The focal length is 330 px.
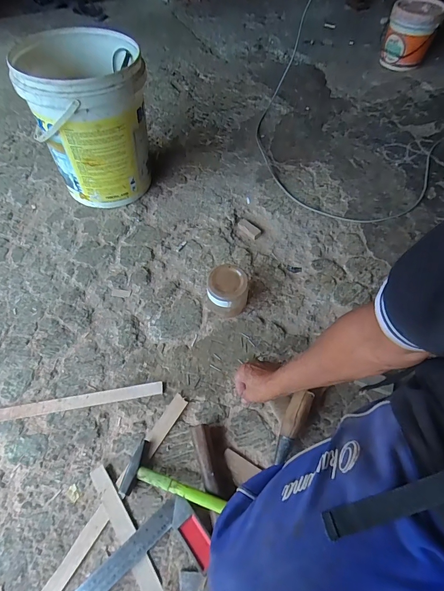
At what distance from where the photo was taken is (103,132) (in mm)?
784

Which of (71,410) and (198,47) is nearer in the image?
(71,410)

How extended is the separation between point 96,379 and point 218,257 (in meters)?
0.425

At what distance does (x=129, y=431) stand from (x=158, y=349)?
0.588 ft

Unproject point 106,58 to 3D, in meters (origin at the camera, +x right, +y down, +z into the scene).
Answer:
(-0.321, -0.658, 0.884)

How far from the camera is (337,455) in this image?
403mm

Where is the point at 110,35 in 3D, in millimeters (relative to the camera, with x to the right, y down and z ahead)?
(-286, -663, 813)

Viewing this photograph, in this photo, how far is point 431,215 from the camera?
92.2 centimetres

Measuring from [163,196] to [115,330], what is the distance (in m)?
0.473

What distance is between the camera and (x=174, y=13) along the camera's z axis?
1.739 m

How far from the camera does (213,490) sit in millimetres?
570

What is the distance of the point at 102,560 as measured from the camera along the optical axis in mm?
549

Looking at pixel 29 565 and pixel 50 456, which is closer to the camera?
pixel 29 565

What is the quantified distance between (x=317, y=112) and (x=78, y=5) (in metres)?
1.467

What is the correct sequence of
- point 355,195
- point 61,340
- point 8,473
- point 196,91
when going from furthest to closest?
point 196,91
point 355,195
point 61,340
point 8,473

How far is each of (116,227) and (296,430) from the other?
713 millimetres

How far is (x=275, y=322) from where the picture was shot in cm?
78.6

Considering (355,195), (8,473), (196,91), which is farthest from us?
(196,91)

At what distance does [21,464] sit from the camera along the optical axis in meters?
0.627

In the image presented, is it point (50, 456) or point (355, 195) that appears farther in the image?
point (355, 195)

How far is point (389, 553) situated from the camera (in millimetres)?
342

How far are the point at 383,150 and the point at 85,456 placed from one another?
123.2 cm

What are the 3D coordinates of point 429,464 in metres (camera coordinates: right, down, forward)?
(0.218, 0.178, 0.351)
